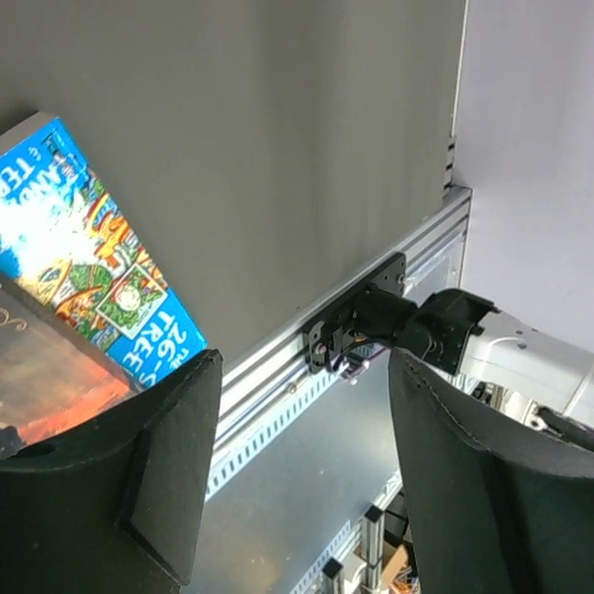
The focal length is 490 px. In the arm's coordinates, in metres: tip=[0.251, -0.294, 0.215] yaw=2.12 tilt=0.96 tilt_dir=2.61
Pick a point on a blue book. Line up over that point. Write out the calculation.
Blue book: at (26, 209)
Where the gripper would land: (40, 237)
Error right in the picture ≈ -0.003 m
Error up in the picture ≈ 0.017 m
Picture right, in the arm's axes = (cos(yaw), sin(yaw)) = (cos(2.12), sin(2.12)) = (-0.522, 0.853)
Picture up, in the arm's axes = (-sin(yaw), cos(yaw)) = (-0.853, -0.522)
Move = error right · picture right + error up · picture up = -0.003 · (-0.522, 0.853) + 0.017 · (-0.853, -0.522) = (-0.013, -0.011) m
Target = tip + move = (0.251, -0.294) + (-0.013, -0.011) = (0.238, -0.305) m
Length of the move = √((-0.013)² + (-0.011)²) = 0.017 m
Already lined up (within 0.02 m)? 0.017 < 0.02, so yes
